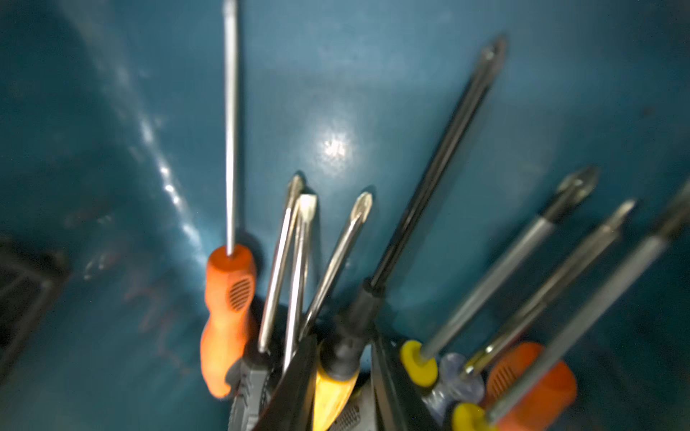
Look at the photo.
range to the orange-handled screwdriver at pixel 228,318 from gripper tips	1.9 inches
